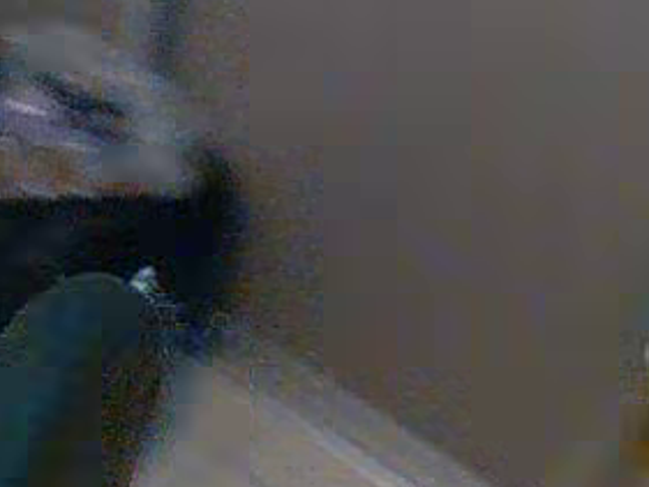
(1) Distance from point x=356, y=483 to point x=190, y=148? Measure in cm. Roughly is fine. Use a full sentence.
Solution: Point x=190, y=148 and point x=356, y=483 are 40 cm apart.
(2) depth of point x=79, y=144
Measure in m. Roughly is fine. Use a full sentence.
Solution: The distance from the camera to point x=79, y=144 is 0.92 m.
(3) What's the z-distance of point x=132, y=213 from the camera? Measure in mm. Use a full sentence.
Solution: The estimated depth of point x=132, y=213 from the camera is 889 mm.
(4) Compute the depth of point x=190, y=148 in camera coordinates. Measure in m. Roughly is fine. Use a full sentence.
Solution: The distance from the camera to point x=190, y=148 is 0.96 m.
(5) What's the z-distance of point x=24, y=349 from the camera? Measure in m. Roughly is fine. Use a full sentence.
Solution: Point x=24, y=349 sits 0.08 m from the camera.
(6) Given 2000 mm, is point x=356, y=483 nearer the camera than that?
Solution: yes
